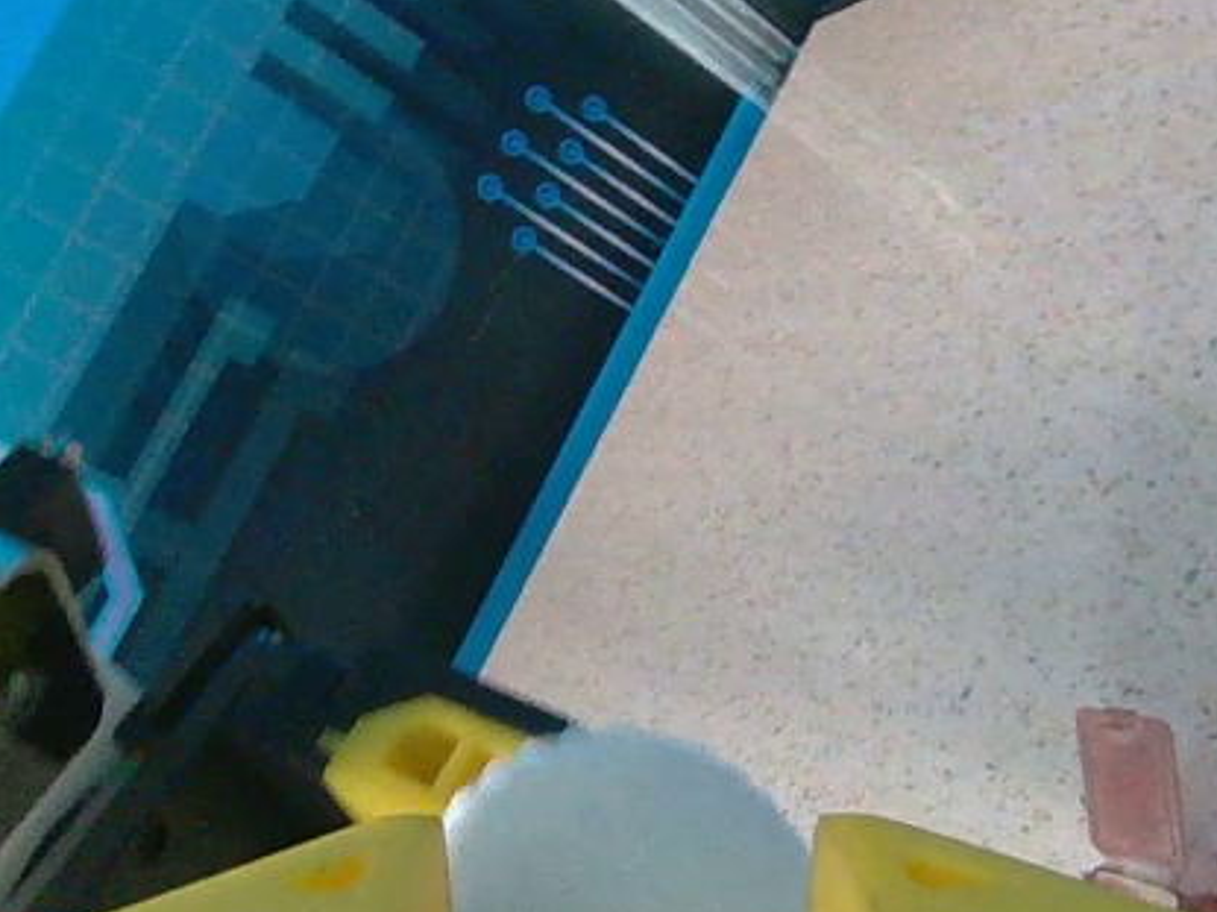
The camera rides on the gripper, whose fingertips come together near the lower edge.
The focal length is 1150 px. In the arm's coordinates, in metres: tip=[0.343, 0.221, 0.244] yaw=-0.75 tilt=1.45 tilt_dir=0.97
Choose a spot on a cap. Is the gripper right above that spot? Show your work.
Cap: at (631, 907)
Spot straight below the gripper: (687, 898)
Offset right in the image ~ -0.004 m
Offset up in the image ~ 0.000 m
Image right, in the arm's axes = (cos(yaw), sin(yaw)) = (cos(-0.75), sin(-0.75)) = (0.732, -0.682)
Image up, in the arm's axes = (-sin(yaw), cos(yaw)) = (0.682, 0.732)
Move = offset right * image right + offset up * image up = -0.004 * (0.732, -0.682) + 0.000 * (0.682, 0.732) = (-0.003, 0.003) m
New position = tip + move = (0.343, 0.221) + (-0.003, 0.003) = (0.340, 0.224) m
Distance to move = sqrt((-0.003)**2 + 0.003**2) = 0.004 m
Lined up (within 0.02 m)? 0.004 < 0.02, so yes
